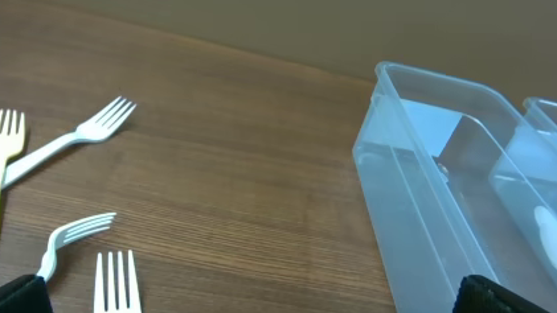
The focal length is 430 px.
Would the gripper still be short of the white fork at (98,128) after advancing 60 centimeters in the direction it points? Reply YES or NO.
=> NO
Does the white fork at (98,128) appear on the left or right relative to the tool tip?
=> left
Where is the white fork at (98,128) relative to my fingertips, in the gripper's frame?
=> 13.9 centimeters left, 8.1 centimeters down and 27.4 centimeters forward
